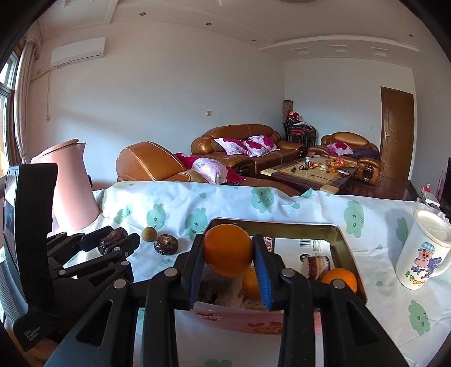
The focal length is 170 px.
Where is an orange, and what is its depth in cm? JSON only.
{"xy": [227, 250], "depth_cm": 10.0}
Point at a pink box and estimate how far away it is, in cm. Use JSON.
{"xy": [240, 320], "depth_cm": 12.9}
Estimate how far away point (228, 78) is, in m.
2.76
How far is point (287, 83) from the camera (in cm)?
382.0
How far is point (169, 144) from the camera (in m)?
2.45
